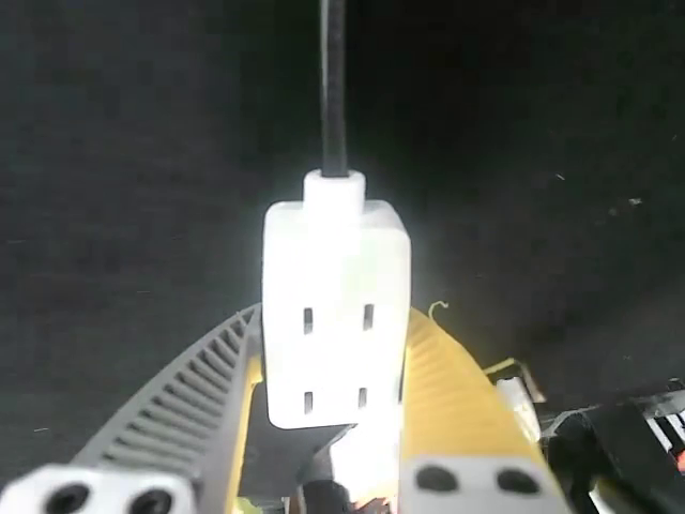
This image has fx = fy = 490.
Q: Let me know the depth of the spot at (17, 349).
A: 5.9 inches
Q: How far from the camera would you say the spot at (346, 329) is?
A: 4.4 inches
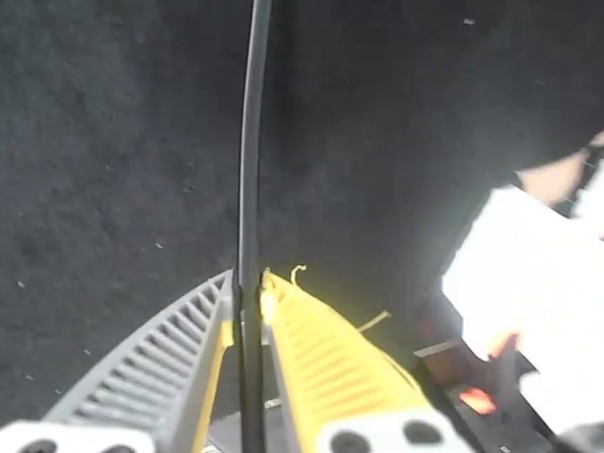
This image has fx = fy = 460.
Q: Let me know the depth of the spot at (3, 111).
A: 5.8 inches
Q: How far from the camera would you say the spot at (381, 181) is?
A: 7.4 inches
